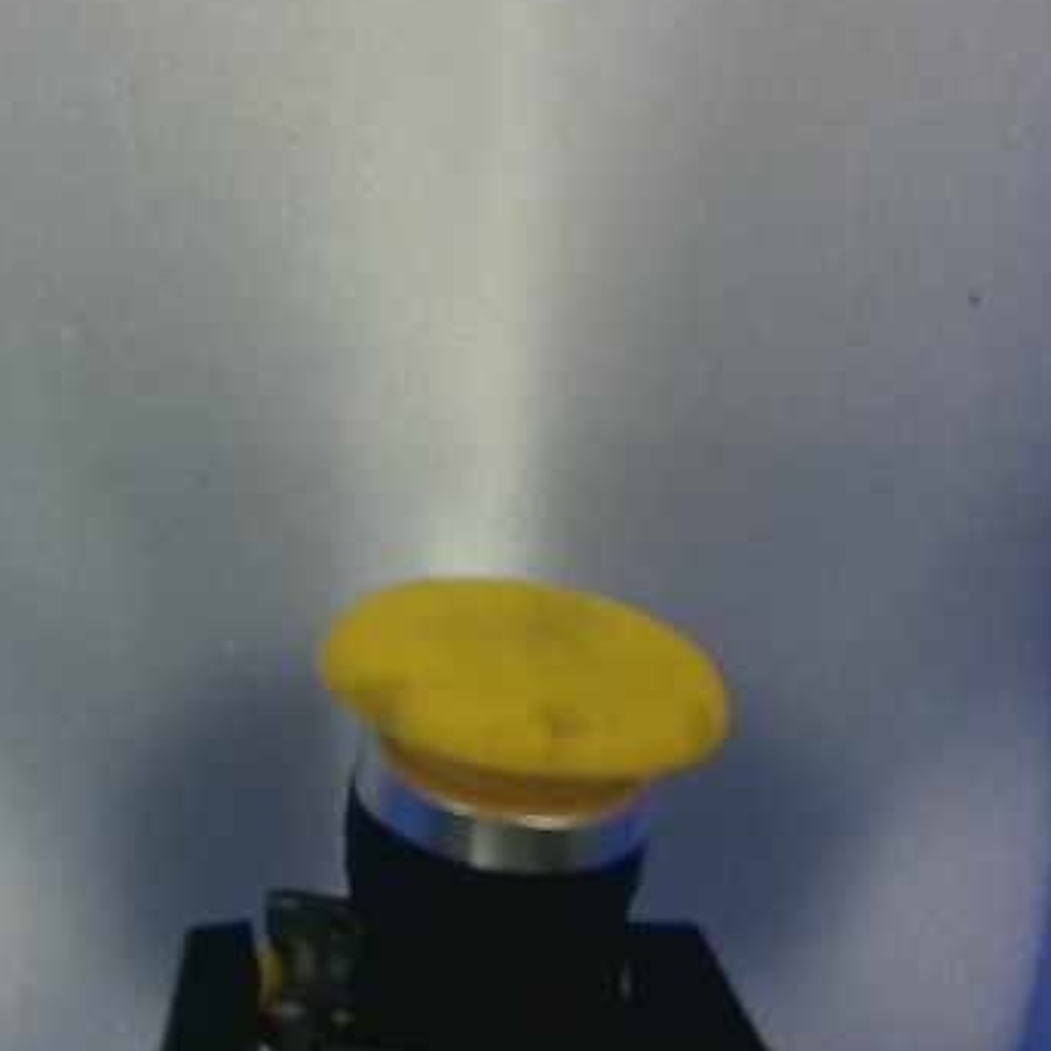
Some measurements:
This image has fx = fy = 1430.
**Give your best guess for how wide the yellow button is.
[1] 0.024m
[2] 0.009m
[3] 0.014m
[4] 0.040m**
4

